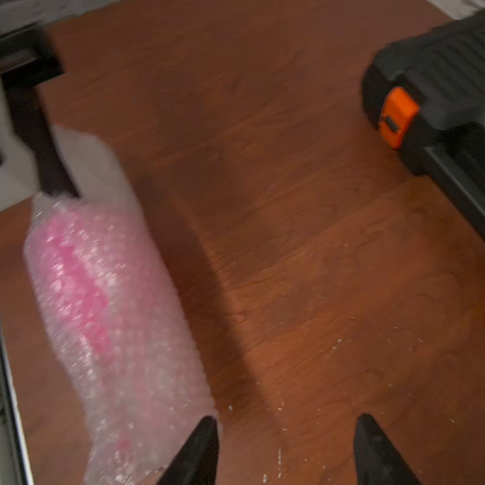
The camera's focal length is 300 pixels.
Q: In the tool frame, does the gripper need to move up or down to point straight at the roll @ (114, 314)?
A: down
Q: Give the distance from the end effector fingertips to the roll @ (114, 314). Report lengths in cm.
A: about 15.0 centimetres
